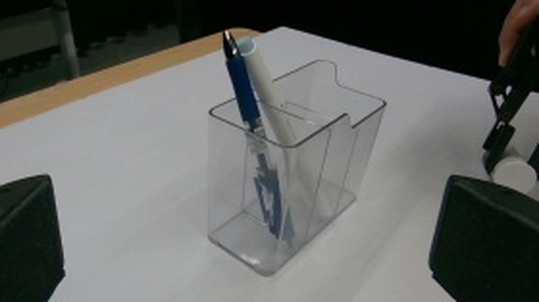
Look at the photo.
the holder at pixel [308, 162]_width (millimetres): 149
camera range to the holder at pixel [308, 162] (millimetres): 240
